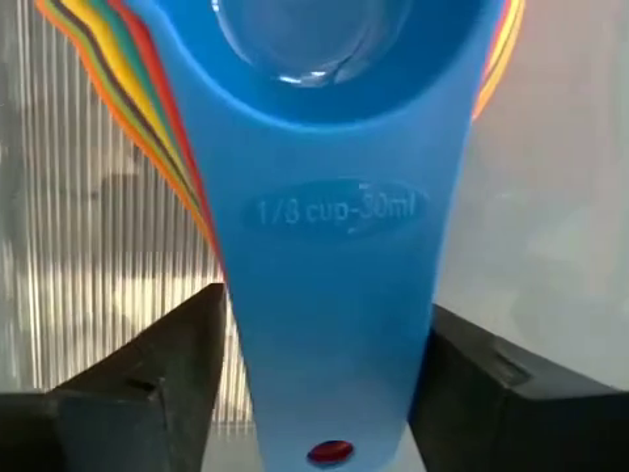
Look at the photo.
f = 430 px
the spot at (127, 199) depth value = 14 cm
depth excess of the spot at (237, 390) over the spot at (362, 75) = 9 cm
camera depth of the spot at (193, 241) = 15 cm
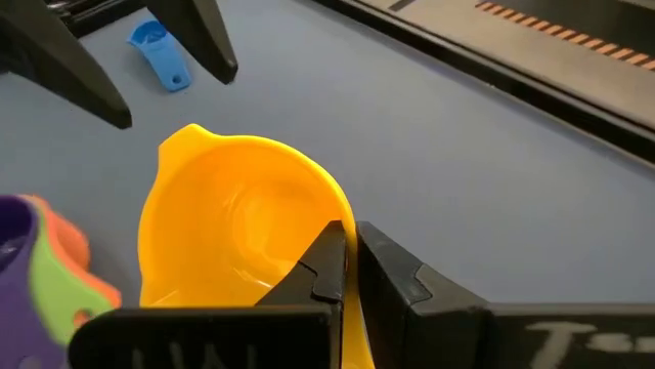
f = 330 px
the spot at (40, 195) depth value = 31 cm
depth excess of the spot at (272, 23) over the spot at (19, 224) = 22 cm
camera depth of the spot at (629, 40) = 145 cm
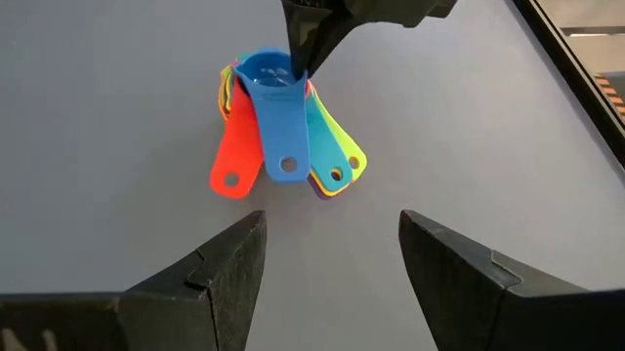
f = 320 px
the spot at (470, 106) depth value = 38 cm
camera depth of the spot at (365, 238) = 29 cm
